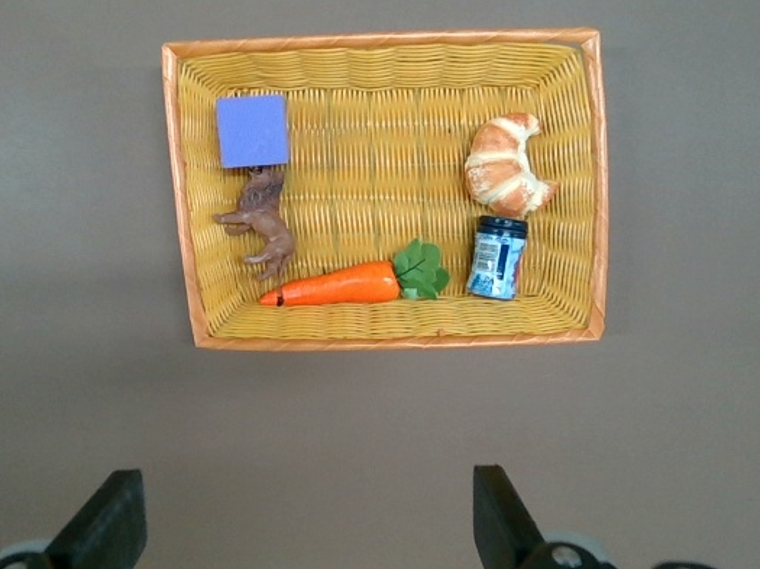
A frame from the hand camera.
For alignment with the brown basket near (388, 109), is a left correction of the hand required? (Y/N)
N
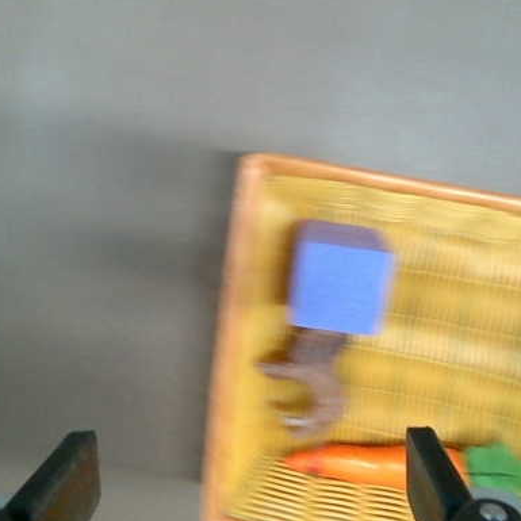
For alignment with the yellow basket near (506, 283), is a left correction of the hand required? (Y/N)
N
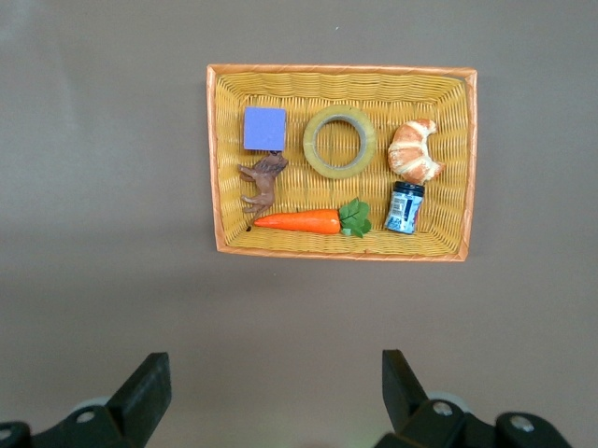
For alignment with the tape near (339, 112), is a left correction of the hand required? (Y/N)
N
